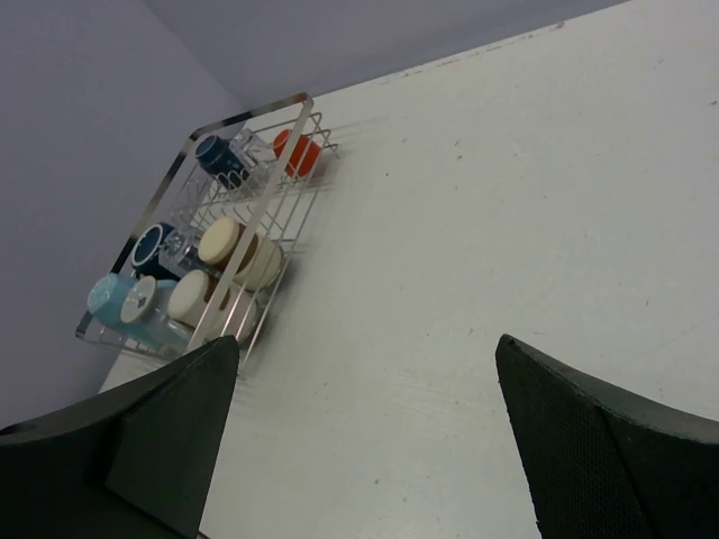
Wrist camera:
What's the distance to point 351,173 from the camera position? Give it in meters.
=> approximately 0.638 m
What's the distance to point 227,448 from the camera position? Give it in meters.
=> approximately 0.513 m
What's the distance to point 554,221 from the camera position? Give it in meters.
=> approximately 0.417 m
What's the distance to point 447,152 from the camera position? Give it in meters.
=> approximately 0.545 m
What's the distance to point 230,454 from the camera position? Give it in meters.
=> approximately 0.505 m
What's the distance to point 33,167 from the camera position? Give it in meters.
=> approximately 0.697 m
